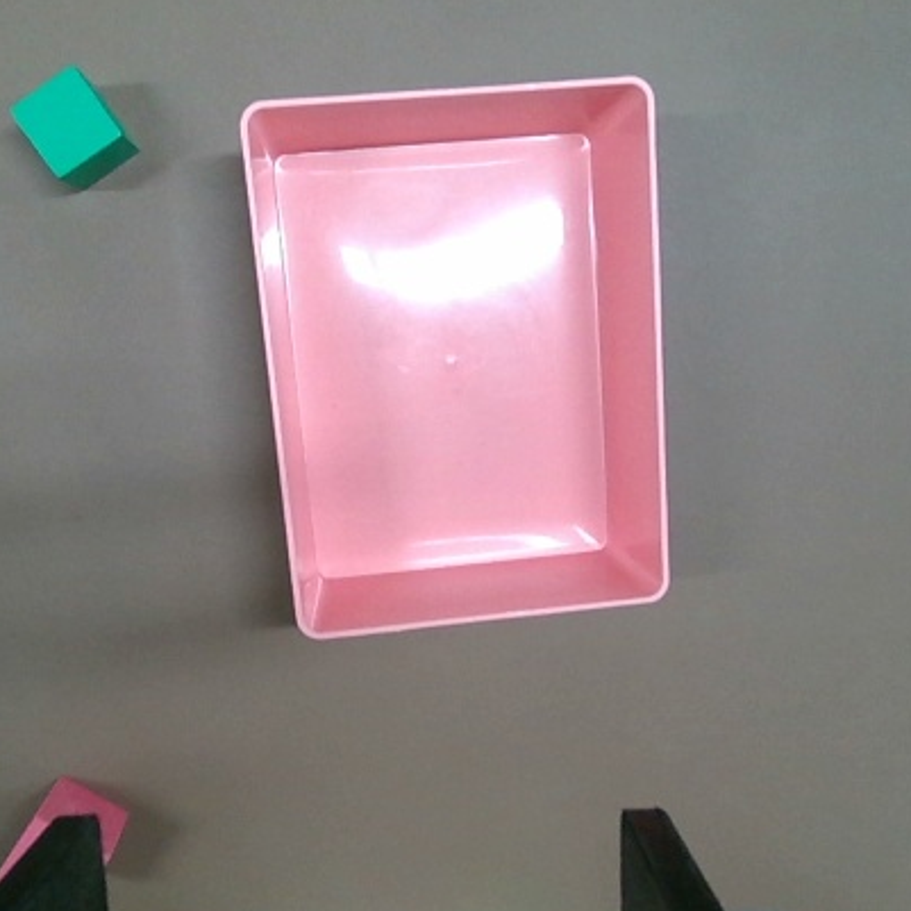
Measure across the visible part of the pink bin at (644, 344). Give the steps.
Real size ≈ 32.6 cm
Edges: (445, 92), (485, 618)
Apparent size = √((485 − 445)² + (618 − 92)²) = 528 px
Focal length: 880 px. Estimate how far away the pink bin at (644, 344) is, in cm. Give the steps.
Depth = focal length × real size / apparent size = 880 × 32.6 / 528 = 54.3 cm
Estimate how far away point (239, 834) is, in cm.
68.7
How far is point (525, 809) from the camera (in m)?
0.703
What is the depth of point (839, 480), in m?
0.670
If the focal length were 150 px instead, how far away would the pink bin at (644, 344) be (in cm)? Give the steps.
Depth = focal length × real size / apparent size = 150 × 32.6 / 528 = 9.3 cm
